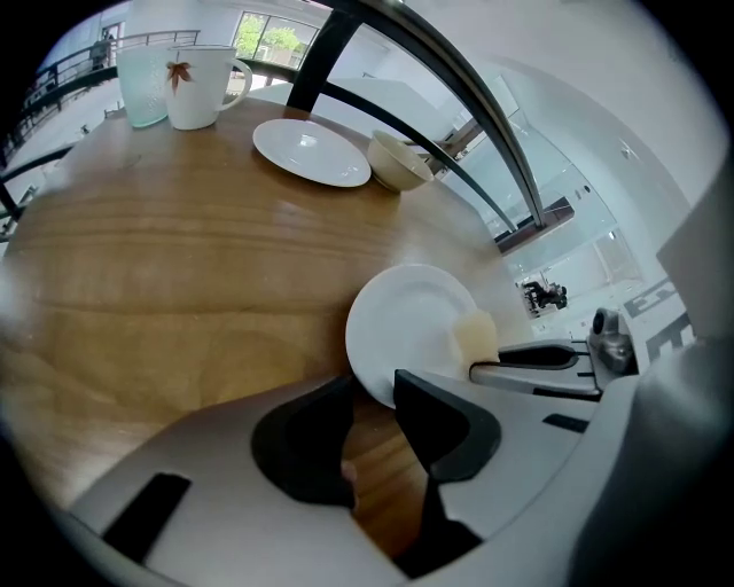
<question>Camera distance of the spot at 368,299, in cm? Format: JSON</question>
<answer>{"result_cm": 12.0}</answer>
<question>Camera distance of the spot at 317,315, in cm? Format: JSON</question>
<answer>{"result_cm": 11.2}</answer>
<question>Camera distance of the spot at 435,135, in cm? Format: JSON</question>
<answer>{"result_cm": 156.7}</answer>
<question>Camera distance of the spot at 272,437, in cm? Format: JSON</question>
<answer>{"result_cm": 3.9}</answer>
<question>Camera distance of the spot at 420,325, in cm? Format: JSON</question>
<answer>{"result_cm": 14.6}</answer>
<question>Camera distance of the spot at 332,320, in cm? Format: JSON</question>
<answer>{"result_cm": 11.6}</answer>
